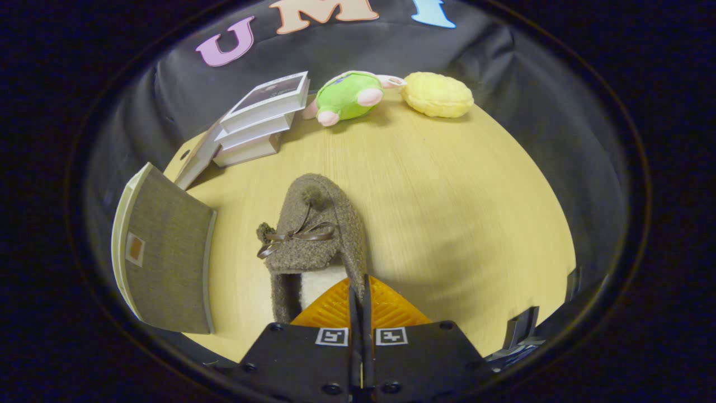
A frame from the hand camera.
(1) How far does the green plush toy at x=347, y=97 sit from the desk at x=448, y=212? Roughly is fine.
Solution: 29 cm.
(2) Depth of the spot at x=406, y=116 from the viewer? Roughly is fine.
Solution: 35 cm.
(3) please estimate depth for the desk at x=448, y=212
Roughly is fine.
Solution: 24 cm.
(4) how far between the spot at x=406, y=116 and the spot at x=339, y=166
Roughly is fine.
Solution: 21 cm.
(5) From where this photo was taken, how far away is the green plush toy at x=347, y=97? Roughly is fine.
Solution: 28 cm.
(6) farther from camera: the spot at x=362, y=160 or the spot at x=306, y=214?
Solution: The spot at x=362, y=160.
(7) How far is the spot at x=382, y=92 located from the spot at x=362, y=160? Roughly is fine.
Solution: 16 cm.
